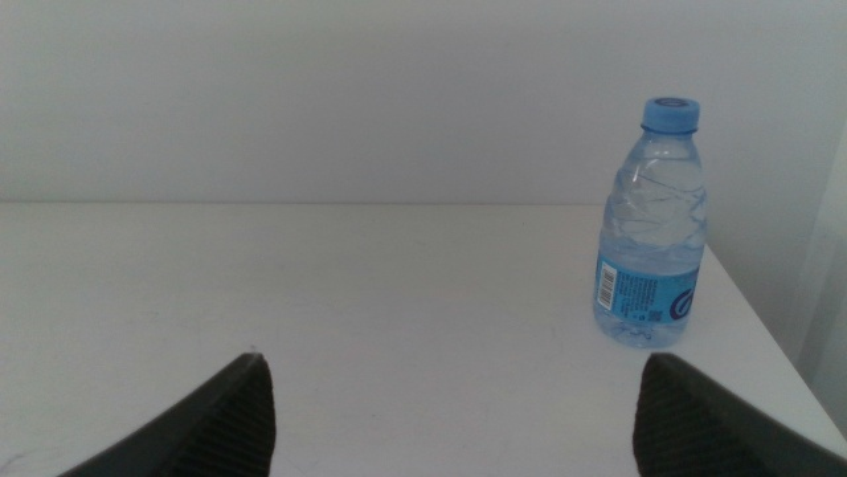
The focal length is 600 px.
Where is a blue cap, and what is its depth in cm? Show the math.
Position in the image: (671, 113)
Edges: (643, 113), (698, 118)
Size in pixels = sqrt((698 - 643)^2 + (118 - 113)^2) = 55 px
Real size: about 3.1 cm
Depth = focal length * real size / size in pixels = 600 * 3.1 / 55 = 33.8 cm
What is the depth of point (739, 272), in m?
0.669
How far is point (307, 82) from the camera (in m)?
0.603
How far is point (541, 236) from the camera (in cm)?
58.2
